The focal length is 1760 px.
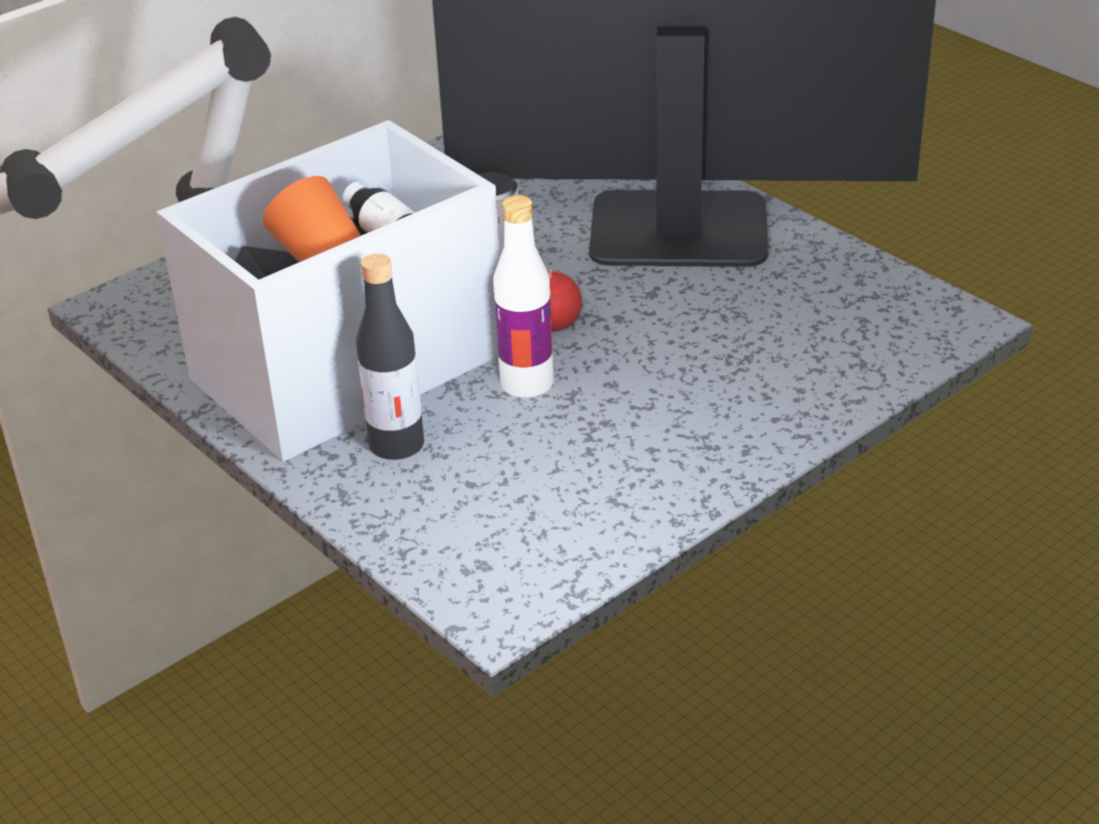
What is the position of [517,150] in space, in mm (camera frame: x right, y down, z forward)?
(-39, -321, 2157)

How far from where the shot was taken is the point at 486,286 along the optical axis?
76.66 inches

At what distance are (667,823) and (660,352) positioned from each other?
2.923ft

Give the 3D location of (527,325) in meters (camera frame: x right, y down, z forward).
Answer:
(-0.023, -0.093, 1.891)

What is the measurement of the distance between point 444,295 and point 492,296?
0.229 ft

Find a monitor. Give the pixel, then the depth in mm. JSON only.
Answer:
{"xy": [684, 107], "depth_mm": 2075}

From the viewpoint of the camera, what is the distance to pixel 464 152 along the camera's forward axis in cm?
216.4

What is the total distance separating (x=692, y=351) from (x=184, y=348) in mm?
574

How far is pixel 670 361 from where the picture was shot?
199.3 centimetres

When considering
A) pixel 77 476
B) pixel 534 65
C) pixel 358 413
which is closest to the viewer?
pixel 358 413

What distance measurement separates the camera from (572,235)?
7.262 feet

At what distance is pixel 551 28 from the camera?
2055 mm

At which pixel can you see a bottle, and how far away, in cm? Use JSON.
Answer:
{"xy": [522, 307], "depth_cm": 187.6}

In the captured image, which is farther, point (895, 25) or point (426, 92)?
point (426, 92)

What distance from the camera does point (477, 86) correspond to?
2108mm

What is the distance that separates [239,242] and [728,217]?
634mm

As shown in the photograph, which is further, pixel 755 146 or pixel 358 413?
pixel 755 146

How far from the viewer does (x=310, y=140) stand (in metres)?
2.587

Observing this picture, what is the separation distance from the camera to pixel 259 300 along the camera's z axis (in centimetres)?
175.0
